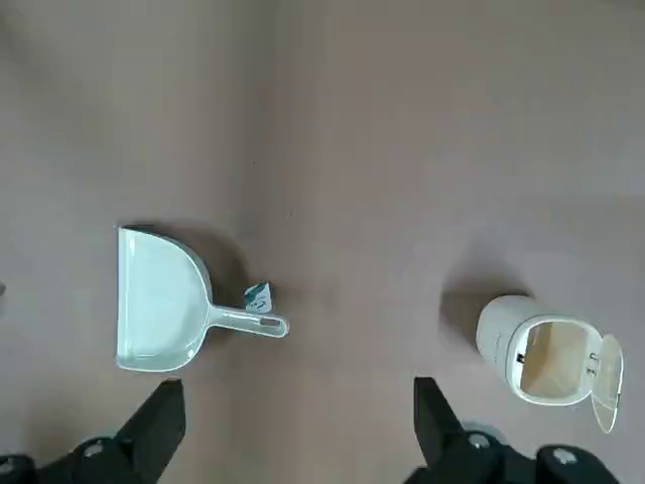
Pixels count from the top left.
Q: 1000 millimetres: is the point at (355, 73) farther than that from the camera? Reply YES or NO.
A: NO
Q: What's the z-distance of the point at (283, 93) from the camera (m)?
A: The depth is 0.60 metres.
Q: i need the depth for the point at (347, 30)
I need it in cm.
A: Around 59 centimetres.
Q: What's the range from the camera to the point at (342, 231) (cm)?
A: 64 centimetres from the camera.
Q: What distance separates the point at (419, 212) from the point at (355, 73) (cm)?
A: About 24 centimetres, straight-line.
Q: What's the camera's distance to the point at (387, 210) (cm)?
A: The camera is 63 centimetres from the point at (387, 210).
